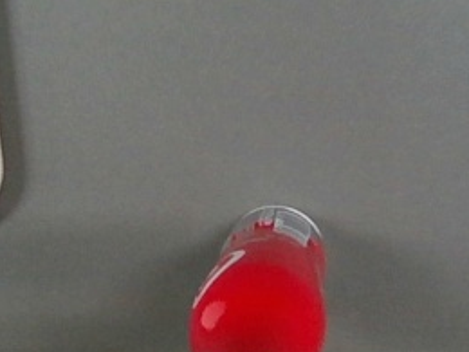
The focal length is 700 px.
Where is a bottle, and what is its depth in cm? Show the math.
Location: (257, 311)
Edge pixels: (191, 336), (322, 343)
Apparent size = √((322 − 191)² + (343 − 336)²) = 131 px
Real size ≈ 4.8 cm
Distance = focal length × real size / apparent size = 700 × 4.8 / 131 = 25.6 cm
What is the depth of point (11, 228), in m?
0.37
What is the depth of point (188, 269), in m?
0.37
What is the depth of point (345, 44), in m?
0.34
